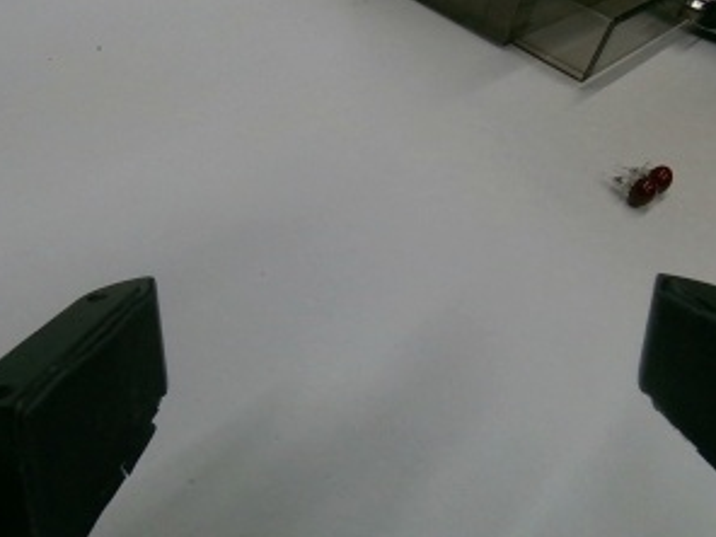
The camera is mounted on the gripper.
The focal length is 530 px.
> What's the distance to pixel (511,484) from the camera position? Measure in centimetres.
12.7 cm
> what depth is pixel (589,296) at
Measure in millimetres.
170 mm
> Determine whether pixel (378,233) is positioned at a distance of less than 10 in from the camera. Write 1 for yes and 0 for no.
1
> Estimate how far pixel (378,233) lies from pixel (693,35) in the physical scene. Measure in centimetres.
26.8 cm
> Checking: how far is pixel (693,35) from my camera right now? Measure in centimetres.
31.3 cm
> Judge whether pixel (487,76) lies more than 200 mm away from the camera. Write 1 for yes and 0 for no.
1
